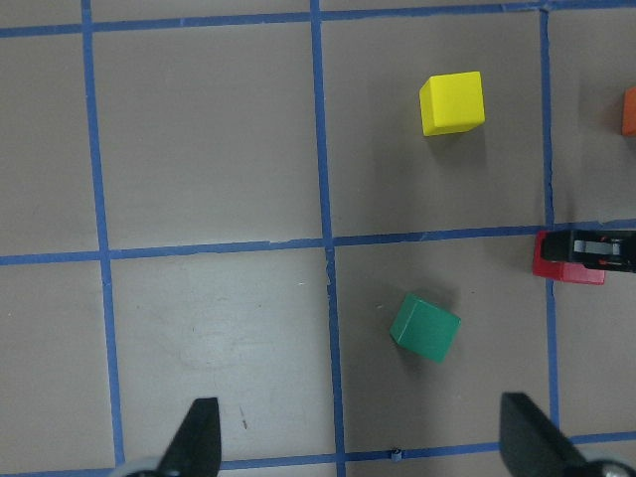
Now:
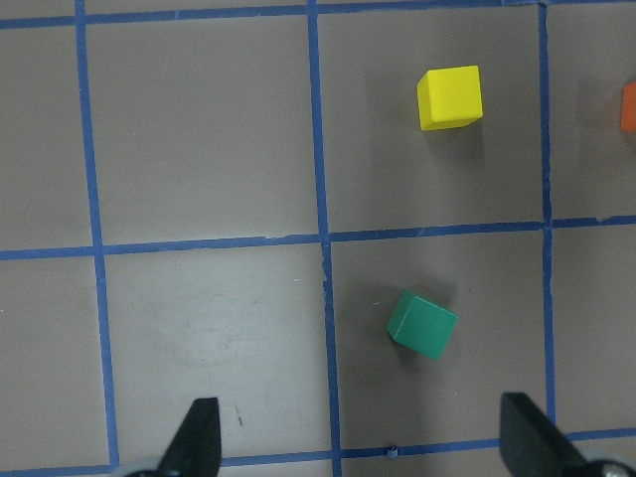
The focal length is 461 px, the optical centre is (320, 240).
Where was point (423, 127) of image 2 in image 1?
[426, 133]
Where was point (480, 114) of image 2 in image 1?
[482, 119]
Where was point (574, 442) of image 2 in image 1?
[578, 445]
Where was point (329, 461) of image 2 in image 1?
[333, 464]
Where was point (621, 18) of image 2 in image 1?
[622, 23]
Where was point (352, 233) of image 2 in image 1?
[355, 237]
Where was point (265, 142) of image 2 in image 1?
[270, 148]
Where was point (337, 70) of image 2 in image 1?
[340, 76]
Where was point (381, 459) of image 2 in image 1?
[385, 462]
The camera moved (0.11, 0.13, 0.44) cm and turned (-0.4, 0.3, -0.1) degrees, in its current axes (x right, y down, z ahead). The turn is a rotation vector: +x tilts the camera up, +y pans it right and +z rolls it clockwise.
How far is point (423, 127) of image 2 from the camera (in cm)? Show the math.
Match in image 1: (426, 133)
Lens distortion: small
Without the rotation = (426, 133) rotated by (0.4, -0.3, 0.1) degrees = (424, 130)
Parallax in y = 130 − 127 = 3 px, too small to triangulate
Depth ≈ 47.8 cm
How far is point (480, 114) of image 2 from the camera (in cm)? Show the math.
Match in image 1: (482, 119)
Lens distortion: small
Without the rotation = (482, 119) rotated by (0.4, -0.3, 0.1) degrees = (480, 116)
Parallax in y = 116 − 114 = 2 px, too small to triangulate
Depth ≈ 44.2 cm
